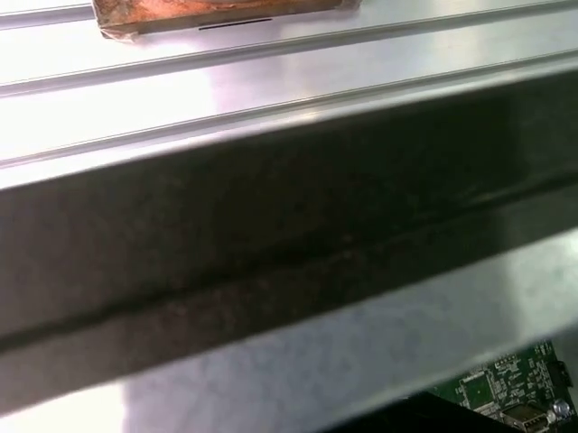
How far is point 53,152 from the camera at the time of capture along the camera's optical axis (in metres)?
0.182

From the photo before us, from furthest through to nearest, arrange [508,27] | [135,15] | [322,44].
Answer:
[508,27], [322,44], [135,15]

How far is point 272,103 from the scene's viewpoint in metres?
0.207

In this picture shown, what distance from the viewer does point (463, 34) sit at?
235mm

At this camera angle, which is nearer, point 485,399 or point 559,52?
point 485,399

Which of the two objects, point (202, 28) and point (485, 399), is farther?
point (202, 28)

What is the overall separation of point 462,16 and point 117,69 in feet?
0.725

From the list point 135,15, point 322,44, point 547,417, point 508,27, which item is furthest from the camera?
point 508,27

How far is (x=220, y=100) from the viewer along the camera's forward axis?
20.2 cm

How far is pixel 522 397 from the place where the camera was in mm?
183

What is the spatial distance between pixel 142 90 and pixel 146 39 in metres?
0.031

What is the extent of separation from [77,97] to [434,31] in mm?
221

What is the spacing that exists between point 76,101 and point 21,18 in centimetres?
5.4

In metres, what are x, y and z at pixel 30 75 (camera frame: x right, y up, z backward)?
(-0.134, 0.076, -0.185)

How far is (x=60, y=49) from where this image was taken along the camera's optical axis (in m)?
0.190

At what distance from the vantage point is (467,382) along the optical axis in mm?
178

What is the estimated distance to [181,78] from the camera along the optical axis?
0.654 ft

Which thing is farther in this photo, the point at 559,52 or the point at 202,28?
the point at 559,52

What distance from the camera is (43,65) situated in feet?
0.613

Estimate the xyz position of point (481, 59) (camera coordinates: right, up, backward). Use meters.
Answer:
(0.128, 0.106, -0.234)

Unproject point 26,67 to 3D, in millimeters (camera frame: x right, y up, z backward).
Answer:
(-136, 80, -185)

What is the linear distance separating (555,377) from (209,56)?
0.843 ft

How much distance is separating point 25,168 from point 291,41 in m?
0.161
